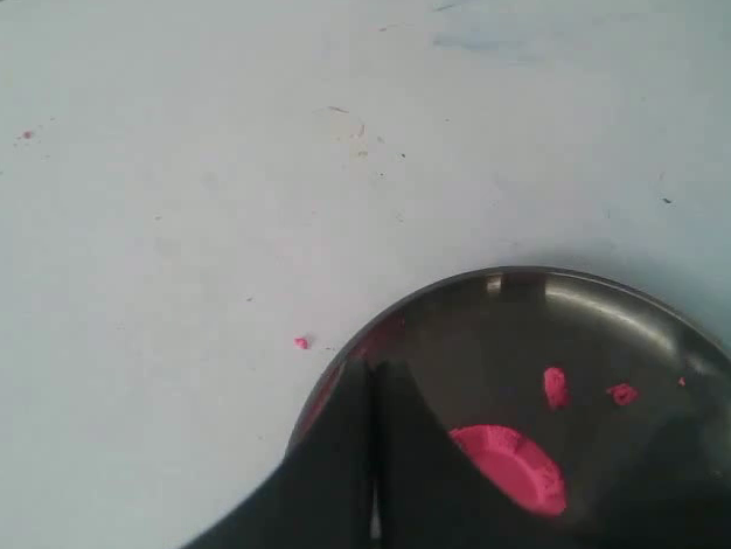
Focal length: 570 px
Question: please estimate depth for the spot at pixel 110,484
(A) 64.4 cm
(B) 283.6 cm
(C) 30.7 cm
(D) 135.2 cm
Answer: C

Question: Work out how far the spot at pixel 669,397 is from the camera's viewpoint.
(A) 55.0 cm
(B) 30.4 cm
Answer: B

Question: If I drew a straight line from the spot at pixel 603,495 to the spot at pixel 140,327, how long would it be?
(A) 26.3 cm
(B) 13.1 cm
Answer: A

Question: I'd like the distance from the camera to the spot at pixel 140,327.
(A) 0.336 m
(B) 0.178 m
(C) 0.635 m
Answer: A

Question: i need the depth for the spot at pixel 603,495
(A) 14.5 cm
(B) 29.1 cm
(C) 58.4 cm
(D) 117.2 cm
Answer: B

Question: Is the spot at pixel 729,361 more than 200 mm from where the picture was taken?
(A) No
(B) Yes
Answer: B

